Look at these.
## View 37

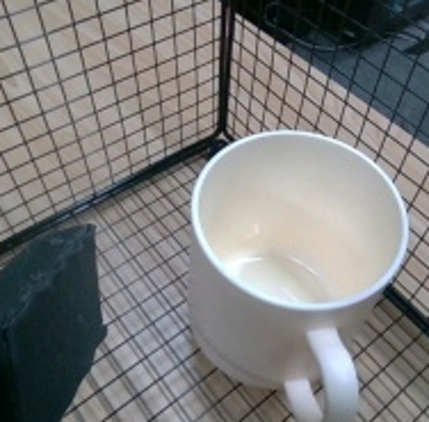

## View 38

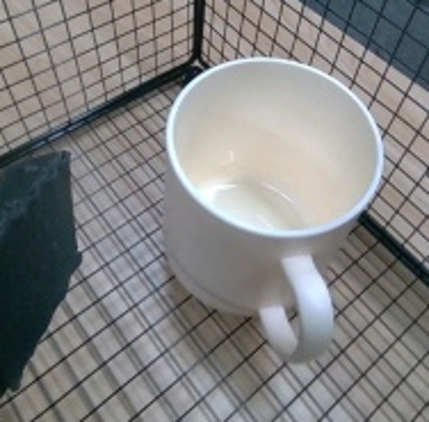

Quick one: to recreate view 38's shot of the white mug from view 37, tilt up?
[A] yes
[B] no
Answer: B
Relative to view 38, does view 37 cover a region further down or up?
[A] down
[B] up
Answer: B
